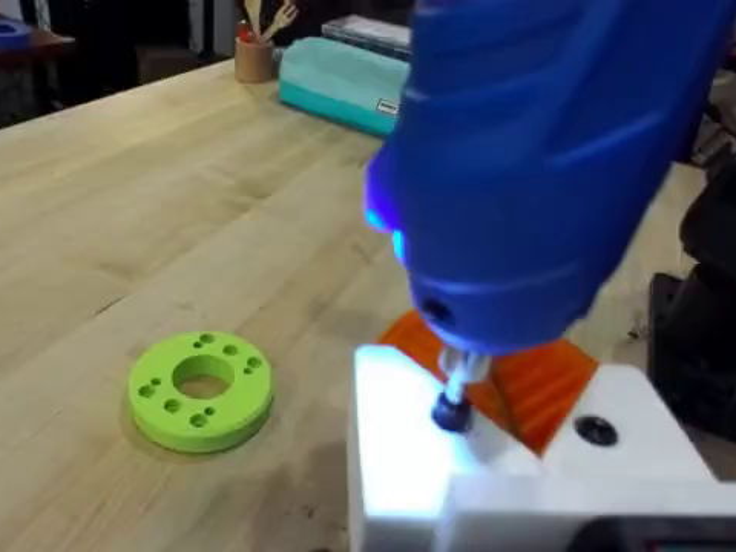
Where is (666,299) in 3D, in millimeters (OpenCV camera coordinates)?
(258, 21, 504)

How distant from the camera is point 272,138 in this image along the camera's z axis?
682 millimetres

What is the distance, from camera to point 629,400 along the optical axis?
0.341 feet

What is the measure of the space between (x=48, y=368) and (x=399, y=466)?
1.074 feet

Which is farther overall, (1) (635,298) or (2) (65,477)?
(1) (635,298)

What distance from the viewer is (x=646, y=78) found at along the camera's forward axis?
0.076 m

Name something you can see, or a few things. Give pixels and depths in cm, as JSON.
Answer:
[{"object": "white holder", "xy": [515, 459], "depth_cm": 9.5}]

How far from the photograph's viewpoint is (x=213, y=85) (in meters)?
0.813

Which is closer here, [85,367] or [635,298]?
[85,367]

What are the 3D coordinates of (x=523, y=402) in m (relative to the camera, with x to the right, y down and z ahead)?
(0.034, 0.028, 0.125)

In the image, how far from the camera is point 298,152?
66.4 cm

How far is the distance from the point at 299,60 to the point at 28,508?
2.087 feet

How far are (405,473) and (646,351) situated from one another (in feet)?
1.406

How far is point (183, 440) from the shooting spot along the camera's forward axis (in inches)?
12.13

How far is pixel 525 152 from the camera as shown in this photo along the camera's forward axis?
7.8 cm

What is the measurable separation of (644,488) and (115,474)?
290 mm

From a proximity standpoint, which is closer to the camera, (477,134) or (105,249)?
(477,134)

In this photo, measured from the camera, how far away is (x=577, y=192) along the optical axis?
0.081 m
